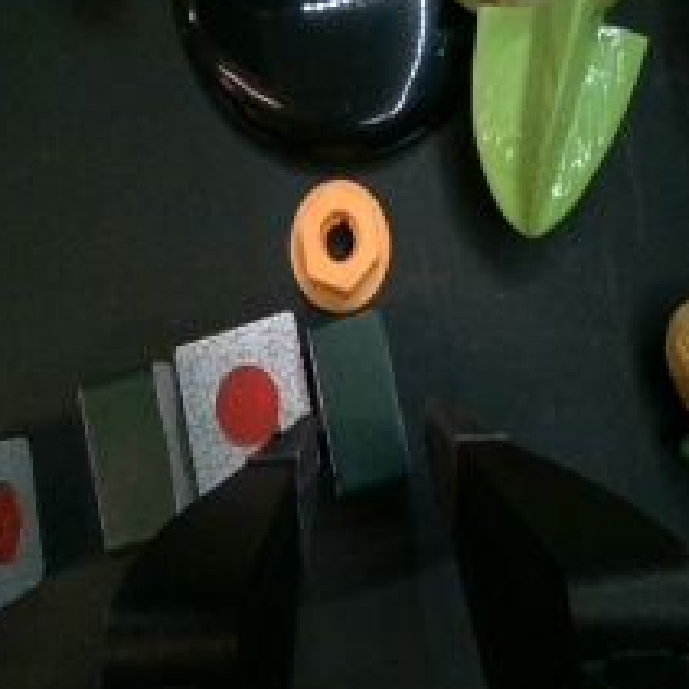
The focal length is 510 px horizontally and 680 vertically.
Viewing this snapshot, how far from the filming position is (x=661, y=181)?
18.0 cm

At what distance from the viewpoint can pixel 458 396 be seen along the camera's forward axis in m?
0.173

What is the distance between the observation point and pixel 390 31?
170 mm

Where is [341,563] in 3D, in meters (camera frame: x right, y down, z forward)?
(-0.001, 0.055, 0.170)

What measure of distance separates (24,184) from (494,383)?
17.0 centimetres

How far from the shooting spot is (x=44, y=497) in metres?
0.171

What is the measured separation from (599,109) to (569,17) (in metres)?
0.022

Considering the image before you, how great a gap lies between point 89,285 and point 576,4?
0.164 m

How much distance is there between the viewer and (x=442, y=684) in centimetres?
16.7

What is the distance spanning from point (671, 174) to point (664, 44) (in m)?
0.036

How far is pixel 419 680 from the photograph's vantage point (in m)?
0.167

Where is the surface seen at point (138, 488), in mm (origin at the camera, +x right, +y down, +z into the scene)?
(-59, 31, 146)

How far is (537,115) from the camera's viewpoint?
150 millimetres

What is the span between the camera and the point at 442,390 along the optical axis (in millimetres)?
173
